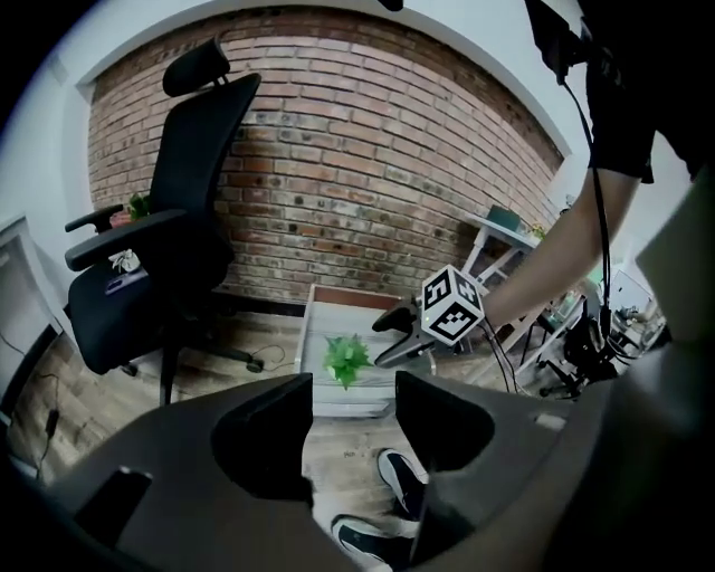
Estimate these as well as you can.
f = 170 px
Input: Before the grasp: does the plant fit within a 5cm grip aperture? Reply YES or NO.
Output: NO
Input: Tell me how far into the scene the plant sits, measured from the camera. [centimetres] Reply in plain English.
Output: Relative to the camera, the plant sits at a depth of 32.2cm.
